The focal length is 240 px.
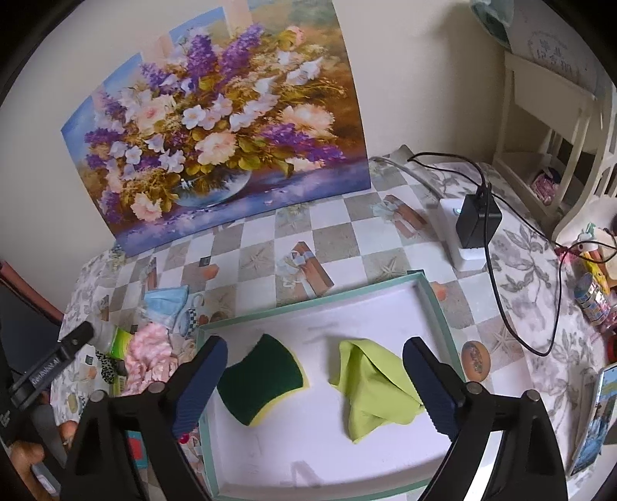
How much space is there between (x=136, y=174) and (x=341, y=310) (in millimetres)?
453

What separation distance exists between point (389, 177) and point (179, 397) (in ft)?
1.490

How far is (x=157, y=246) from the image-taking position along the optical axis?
46.4 centimetres

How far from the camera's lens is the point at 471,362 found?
21.8 cm

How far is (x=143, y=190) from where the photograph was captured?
0.367 meters

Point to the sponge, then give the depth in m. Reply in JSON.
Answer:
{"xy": [262, 380], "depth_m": 0.232}

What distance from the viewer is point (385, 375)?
0.219m

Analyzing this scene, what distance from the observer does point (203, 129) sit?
12.22 inches

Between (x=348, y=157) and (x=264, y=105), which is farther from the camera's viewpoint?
(x=348, y=157)

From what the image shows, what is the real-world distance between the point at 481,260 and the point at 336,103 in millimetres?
314

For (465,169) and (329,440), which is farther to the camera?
(465,169)

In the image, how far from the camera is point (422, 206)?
355 millimetres

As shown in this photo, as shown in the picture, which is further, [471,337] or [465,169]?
[465,169]

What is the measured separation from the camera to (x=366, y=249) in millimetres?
330

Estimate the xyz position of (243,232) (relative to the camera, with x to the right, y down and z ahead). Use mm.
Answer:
(-125, -70, 410)

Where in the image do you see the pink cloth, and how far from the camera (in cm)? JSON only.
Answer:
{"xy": [149, 358], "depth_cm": 28.1}

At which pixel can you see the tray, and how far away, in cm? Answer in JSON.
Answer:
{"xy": [320, 305], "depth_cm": 28.6}

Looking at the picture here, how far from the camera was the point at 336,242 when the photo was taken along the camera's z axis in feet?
1.141

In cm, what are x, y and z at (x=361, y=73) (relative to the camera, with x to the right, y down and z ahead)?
(8.7, -35.6, 30.7)

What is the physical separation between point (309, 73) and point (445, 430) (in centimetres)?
41.0

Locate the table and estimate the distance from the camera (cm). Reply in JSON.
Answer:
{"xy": [347, 231], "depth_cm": 35.5}
